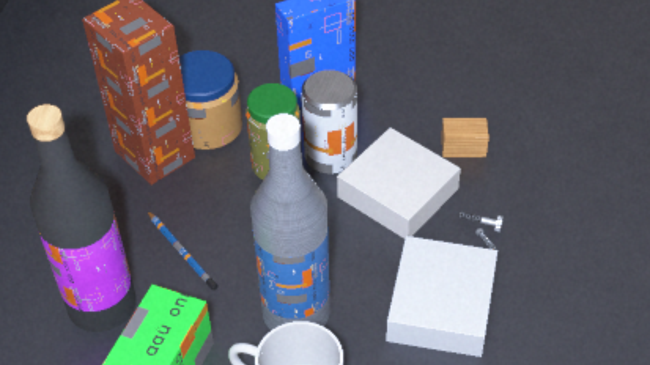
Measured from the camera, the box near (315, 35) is 1.38 meters away.
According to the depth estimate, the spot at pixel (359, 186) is 1.32 meters from the camera.
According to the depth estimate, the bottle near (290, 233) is 1.09 meters from the camera.
